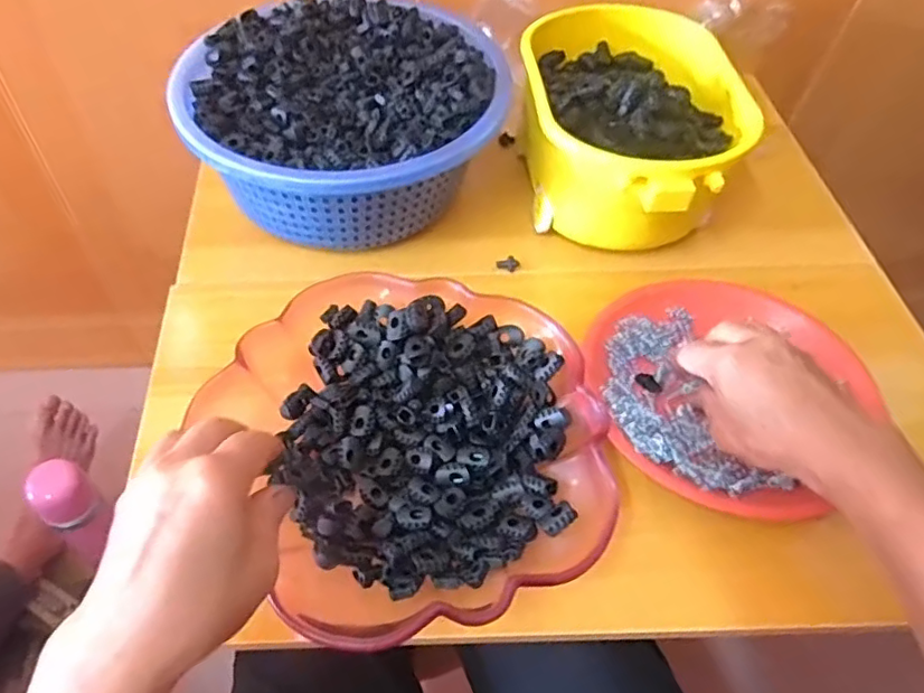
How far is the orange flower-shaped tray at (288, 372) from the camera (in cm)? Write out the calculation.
Opposite edges: (270, 598), (607, 426)
Real size ≈ 24.8 cm
Size in pixels = √((607 - 270)² + (598 - 426)²) = 378 px
Focal length ≈ 640 px
Distance = focal length × real size / size in pixels = 640 × 24.8 / 378 = 42.0 cm
